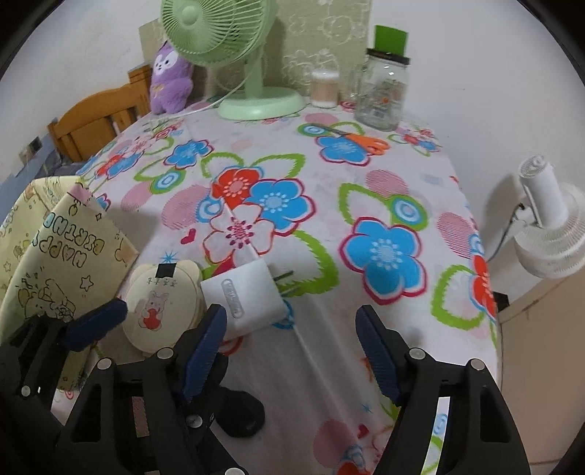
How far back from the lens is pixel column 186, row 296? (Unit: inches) 5.8 inches
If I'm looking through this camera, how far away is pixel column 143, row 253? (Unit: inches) 7.1 inches
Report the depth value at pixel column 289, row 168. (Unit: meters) 0.246 meters
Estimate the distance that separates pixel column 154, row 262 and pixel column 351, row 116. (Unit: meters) 0.388 meters
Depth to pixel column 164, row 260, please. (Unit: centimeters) 17.6 centimeters
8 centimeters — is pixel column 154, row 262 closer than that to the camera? No
